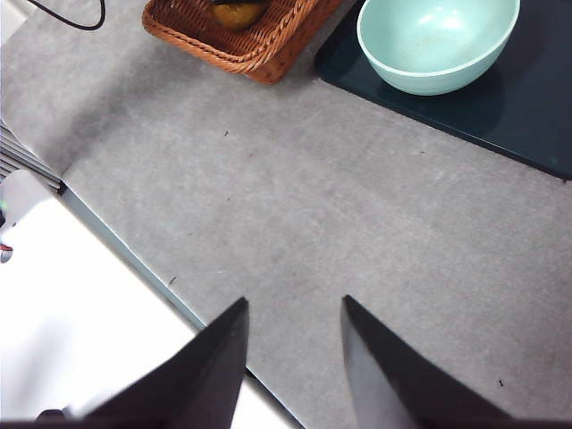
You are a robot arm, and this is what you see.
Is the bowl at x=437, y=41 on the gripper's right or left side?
right
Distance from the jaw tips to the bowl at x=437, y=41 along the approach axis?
about 30.1 centimetres
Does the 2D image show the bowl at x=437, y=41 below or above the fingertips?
above
